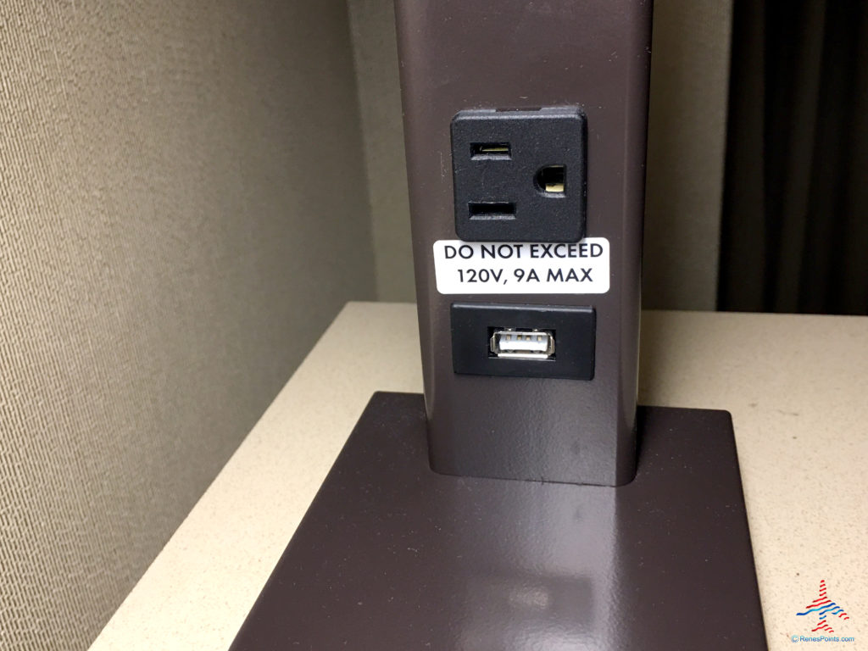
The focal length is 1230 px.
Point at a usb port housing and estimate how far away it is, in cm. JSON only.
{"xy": [522, 339], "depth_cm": 26.7}
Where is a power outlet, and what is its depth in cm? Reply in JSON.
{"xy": [519, 175], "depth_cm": 24.7}
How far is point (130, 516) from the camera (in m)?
0.32
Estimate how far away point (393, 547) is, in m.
0.26
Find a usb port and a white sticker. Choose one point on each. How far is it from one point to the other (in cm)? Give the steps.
Usb port: at (521, 344), depth ≈ 26.7 cm
White sticker: at (522, 266), depth ≈ 25.8 cm
Gap across the image ≈ 1.6 cm
Depth gap = 26.7 - 25.8 = 0.9 cm
Total distance = √(gap across the image² + depth gap²) = √(1.6² + 0.9²) = 1.8 cm
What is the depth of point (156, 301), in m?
0.33
